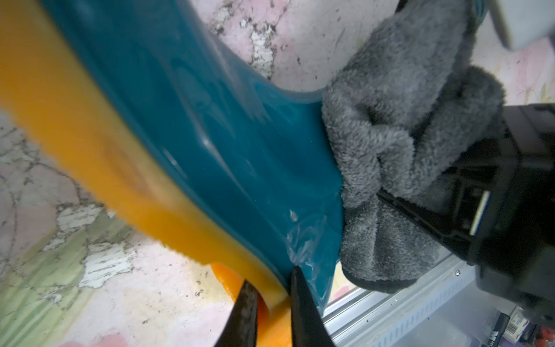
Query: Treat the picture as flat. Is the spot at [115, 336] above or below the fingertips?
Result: Below.
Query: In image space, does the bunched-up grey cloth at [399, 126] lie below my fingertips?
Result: No.
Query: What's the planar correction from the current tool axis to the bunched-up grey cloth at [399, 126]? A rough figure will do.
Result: Right 7 cm; up 6 cm.
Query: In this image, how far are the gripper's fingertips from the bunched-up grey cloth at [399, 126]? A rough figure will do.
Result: Approximately 10 cm.
